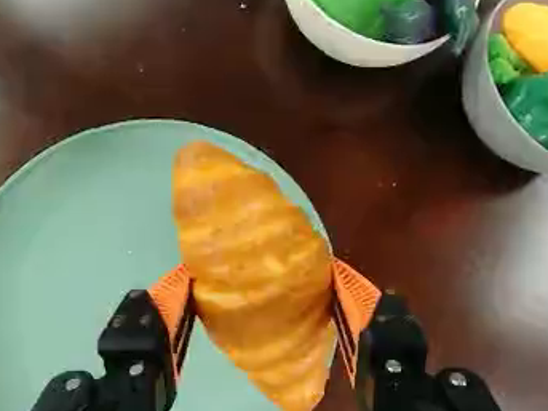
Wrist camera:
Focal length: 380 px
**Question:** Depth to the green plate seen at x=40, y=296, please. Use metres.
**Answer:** Looks like 0.254 m.

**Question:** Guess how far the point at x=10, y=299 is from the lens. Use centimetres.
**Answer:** The point at x=10, y=299 sits about 24.7 cm away.

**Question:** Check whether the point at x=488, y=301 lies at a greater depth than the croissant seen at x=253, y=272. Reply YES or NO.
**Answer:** YES

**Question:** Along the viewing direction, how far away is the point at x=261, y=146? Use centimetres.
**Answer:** It's roughly 31.8 cm from the lens.

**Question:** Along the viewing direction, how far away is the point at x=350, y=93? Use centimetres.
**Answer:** 34.7 cm.

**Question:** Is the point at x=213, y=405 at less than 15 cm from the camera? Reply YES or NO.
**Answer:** NO

